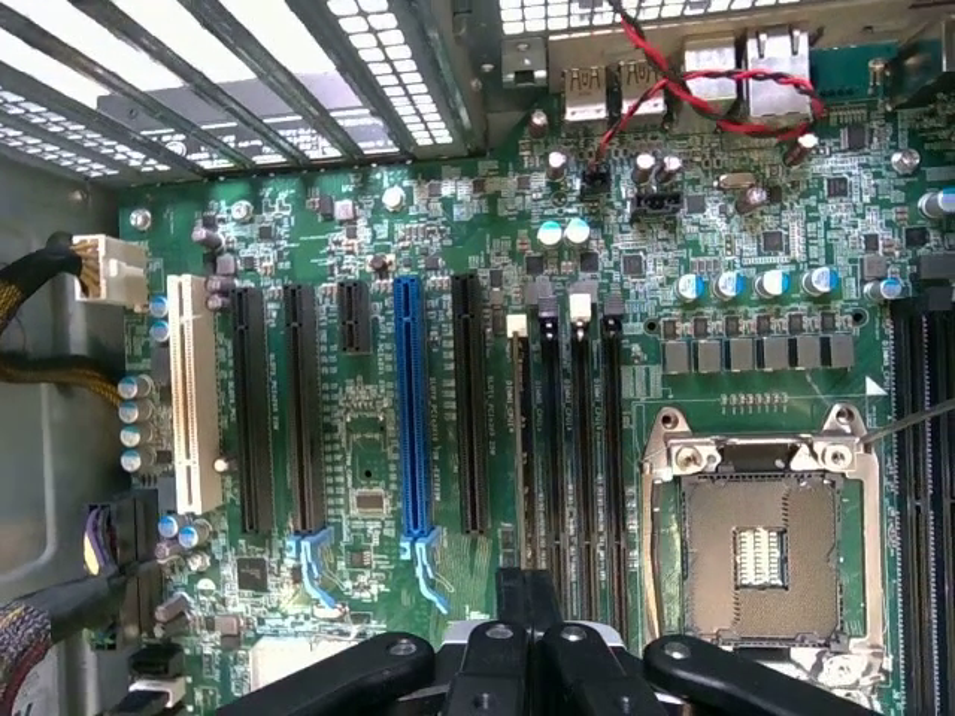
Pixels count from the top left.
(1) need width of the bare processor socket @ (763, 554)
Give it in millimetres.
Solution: Approx. 48 millimetres.
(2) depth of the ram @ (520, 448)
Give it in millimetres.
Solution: Approx. 206 millimetres.
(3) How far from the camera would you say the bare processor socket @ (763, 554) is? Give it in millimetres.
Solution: Approx. 197 millimetres.
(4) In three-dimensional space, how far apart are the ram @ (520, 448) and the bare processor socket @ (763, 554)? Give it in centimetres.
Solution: Approx. 8.9 centimetres.
